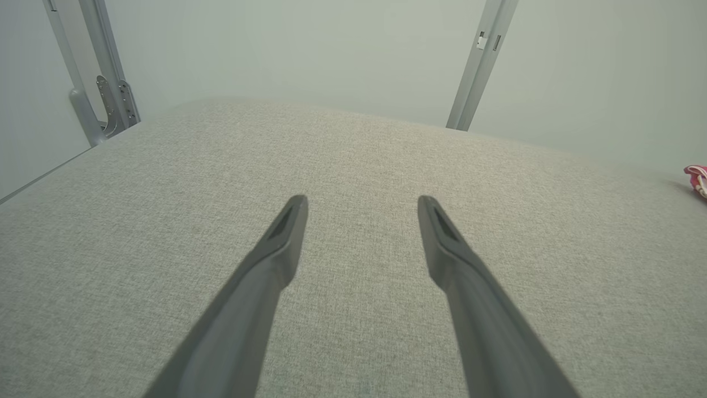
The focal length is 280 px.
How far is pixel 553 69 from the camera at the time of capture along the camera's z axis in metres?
0.610

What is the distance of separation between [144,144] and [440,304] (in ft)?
1.105

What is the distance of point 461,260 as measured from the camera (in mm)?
80

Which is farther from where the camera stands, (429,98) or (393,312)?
(429,98)

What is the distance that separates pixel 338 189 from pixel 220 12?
585 mm

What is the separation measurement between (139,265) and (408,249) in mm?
193

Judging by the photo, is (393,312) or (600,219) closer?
(393,312)

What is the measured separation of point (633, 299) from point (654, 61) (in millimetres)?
719

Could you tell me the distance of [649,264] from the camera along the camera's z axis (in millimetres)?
237

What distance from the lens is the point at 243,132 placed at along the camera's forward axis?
1.103 ft

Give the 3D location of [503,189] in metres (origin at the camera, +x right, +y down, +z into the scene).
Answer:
(0.164, -0.010, 0.300)

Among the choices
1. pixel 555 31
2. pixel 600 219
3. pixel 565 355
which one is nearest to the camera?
pixel 565 355

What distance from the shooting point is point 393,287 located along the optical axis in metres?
0.196

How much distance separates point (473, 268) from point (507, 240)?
192mm

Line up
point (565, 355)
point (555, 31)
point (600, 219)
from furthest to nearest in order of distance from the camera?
point (555, 31) → point (600, 219) → point (565, 355)

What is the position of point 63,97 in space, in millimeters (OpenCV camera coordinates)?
(-684, -238, 603)

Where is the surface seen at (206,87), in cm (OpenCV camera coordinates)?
(-38.0, -28.8, 69.4)

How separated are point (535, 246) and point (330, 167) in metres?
0.205

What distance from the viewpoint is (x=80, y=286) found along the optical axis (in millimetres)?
170

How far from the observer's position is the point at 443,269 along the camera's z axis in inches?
3.35

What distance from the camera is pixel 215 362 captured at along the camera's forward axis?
0.186 ft

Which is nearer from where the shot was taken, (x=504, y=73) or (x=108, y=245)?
(x=108, y=245)

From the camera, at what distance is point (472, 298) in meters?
0.071
